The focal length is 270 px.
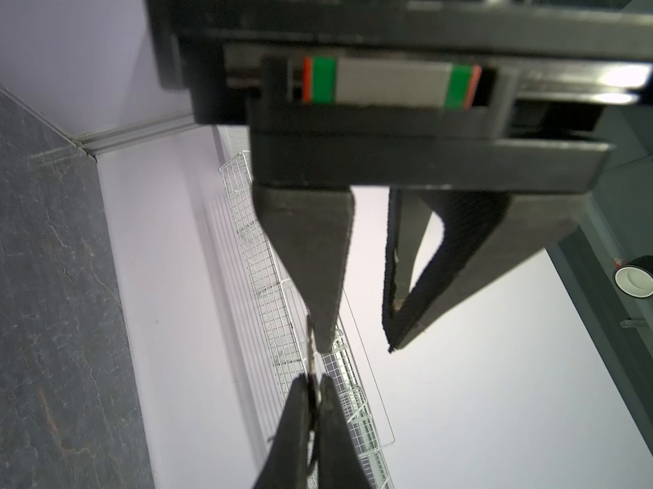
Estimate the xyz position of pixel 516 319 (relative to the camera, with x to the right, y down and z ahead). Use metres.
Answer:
(0.417, 0.154, 0.640)

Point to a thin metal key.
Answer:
(312, 355)

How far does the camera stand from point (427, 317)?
0.288ft

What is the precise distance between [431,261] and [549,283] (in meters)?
0.768

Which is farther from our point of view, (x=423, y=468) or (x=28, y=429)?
(x=423, y=468)

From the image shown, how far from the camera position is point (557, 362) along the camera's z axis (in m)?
0.635

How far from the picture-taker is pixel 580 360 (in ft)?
2.118

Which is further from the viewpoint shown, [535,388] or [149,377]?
[535,388]

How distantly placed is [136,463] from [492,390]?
2.197 ft

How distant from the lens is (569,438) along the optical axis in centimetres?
60.6

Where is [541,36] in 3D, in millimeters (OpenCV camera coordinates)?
(32, -29, 42)

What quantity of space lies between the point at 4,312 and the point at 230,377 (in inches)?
14.28

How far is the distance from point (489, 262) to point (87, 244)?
614mm

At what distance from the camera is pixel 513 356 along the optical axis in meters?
0.621

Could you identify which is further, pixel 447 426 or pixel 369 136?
pixel 447 426

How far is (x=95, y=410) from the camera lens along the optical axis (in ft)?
1.263

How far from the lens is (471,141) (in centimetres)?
4.7

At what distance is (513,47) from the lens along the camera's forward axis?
1.65 inches
